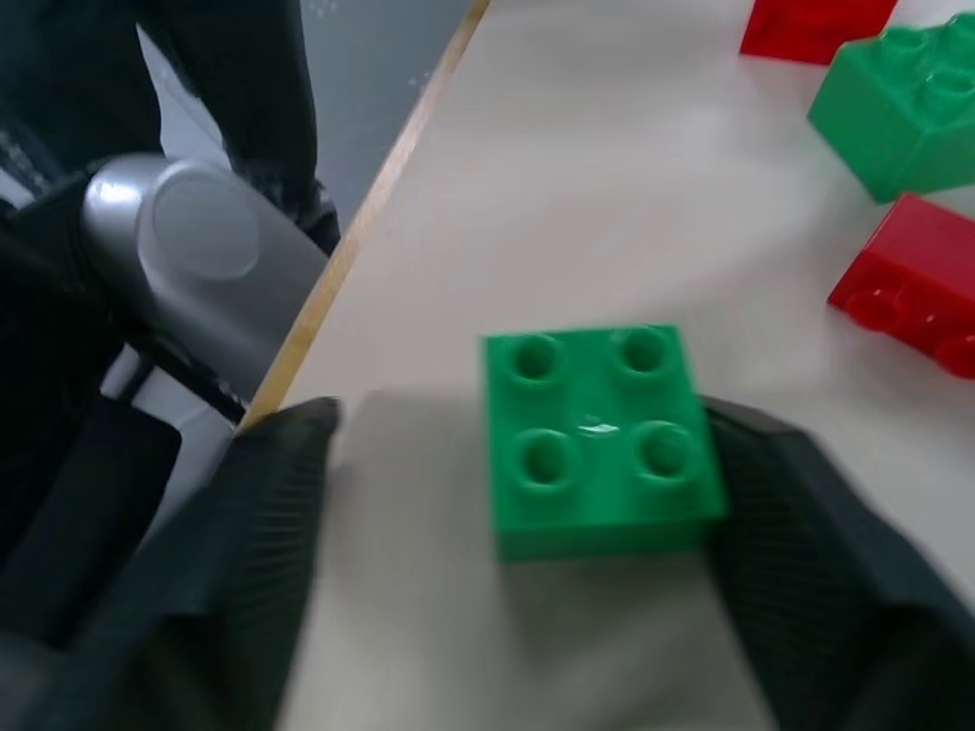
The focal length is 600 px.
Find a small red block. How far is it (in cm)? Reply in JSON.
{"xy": [908, 285], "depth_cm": 10.3}
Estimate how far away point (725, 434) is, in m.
0.083
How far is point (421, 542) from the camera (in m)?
0.094
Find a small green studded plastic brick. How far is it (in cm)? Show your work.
Position in the image: (604, 468)
Edges: (597, 330), (612, 554)
Apparent span = √((612 - 597)² + (554 - 330)²) = 225 px
Actual span ≈ 3.2 cm
Depth = focal length × actual span / apparent span = 600 × 3.2 / 225 = 8.5 cm
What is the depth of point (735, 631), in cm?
7.7
